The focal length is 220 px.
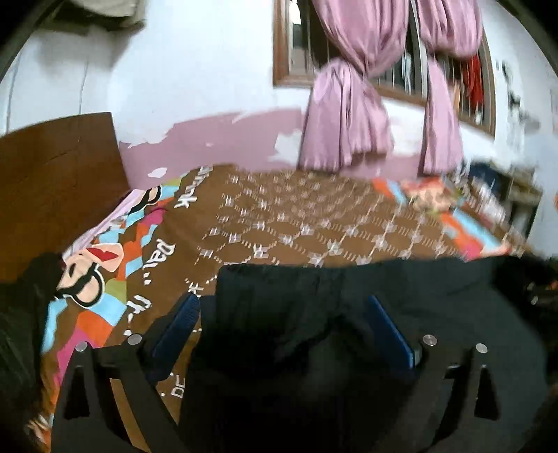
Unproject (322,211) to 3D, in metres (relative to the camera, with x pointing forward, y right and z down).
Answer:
(0.618, 0.125, -0.067)

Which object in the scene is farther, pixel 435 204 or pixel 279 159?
pixel 279 159

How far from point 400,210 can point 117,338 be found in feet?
2.287

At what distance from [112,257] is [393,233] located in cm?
70.4

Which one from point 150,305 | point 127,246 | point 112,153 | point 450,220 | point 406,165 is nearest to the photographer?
point 150,305

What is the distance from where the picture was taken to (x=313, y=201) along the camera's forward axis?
72.0 centimetres

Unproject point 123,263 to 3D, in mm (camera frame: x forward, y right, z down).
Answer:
(414, -380, 70)

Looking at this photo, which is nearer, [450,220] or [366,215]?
[366,215]

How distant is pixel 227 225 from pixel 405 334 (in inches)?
18.00

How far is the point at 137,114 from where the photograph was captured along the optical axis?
0.793m

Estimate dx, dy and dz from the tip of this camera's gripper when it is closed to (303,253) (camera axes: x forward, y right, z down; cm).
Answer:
(27.0, 4.5, 0.1)

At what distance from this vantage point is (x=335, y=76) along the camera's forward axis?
30.35 inches

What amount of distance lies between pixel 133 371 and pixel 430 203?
40.96 inches

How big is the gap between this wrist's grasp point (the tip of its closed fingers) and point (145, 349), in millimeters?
87

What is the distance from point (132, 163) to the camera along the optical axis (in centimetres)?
91.8

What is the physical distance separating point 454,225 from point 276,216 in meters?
0.707

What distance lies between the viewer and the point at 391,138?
35.90 inches

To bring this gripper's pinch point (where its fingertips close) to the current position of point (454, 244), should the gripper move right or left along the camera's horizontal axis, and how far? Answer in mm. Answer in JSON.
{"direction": "right", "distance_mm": 426}

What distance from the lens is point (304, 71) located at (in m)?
0.833

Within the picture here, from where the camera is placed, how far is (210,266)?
35.7cm

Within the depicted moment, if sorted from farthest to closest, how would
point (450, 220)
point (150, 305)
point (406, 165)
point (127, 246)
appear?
point (406, 165), point (450, 220), point (127, 246), point (150, 305)

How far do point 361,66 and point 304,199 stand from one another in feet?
2.567

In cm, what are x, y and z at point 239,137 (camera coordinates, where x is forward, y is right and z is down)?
(93.4, -19.4, -46.6)

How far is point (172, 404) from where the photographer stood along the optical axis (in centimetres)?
15.1

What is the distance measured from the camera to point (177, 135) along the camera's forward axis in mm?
892

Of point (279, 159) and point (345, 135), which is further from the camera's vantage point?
point (279, 159)

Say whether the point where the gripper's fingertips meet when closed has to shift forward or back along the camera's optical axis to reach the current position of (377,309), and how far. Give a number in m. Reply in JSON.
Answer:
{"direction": "back", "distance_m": 0.036}
